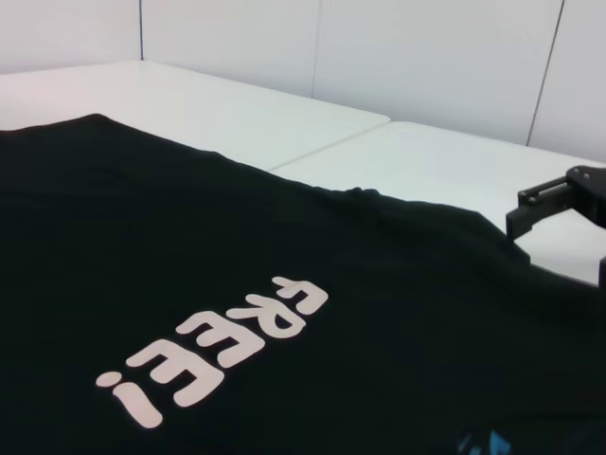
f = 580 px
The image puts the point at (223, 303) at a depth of 396 mm.
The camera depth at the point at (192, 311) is 385 mm.
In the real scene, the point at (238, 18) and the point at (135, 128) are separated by 402 mm, point to point.
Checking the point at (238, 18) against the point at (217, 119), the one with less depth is the point at (217, 119).
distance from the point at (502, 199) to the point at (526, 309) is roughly 240 mm
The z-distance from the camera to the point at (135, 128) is 738 mm.
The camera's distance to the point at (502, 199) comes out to 635 mm.
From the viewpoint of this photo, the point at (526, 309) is 421 mm away.
